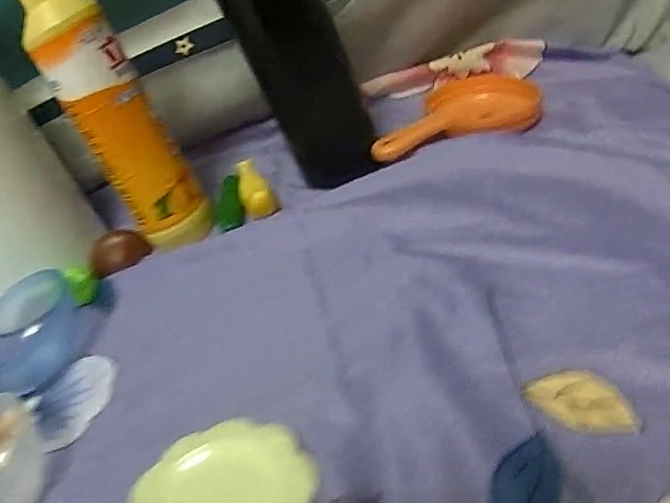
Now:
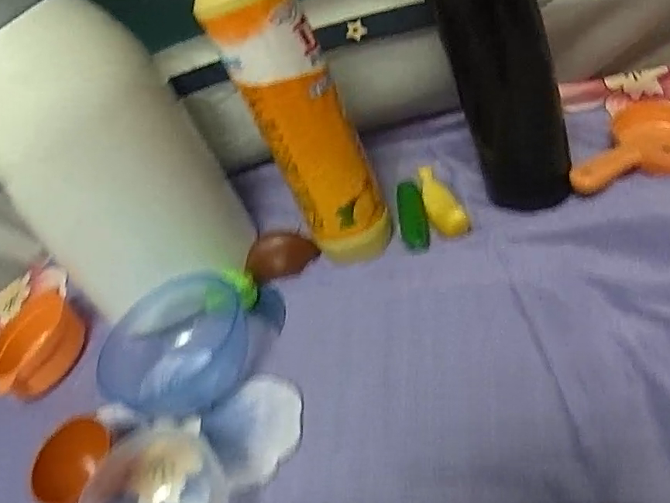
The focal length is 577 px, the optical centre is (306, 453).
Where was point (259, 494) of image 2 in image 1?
[71, 452]
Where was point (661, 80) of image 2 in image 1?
[487, 56]
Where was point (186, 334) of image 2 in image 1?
[35, 327]
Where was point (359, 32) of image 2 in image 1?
[186, 47]
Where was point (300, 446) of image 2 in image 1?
[108, 408]
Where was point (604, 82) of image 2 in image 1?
[428, 66]
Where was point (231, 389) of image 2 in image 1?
[64, 368]
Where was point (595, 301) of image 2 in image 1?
[378, 251]
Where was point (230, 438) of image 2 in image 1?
[56, 408]
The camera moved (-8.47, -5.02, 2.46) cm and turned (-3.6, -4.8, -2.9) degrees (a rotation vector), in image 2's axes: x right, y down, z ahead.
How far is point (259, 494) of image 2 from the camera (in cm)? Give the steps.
Same point in image 1: (71, 452)
Lens distortion: too large to triangulate
Depth by eye ≈ 30.7 cm
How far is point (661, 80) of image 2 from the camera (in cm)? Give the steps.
Same point in image 1: (487, 56)
Lens distortion: too large to triangulate
Depth by eye ≈ 33.1 cm
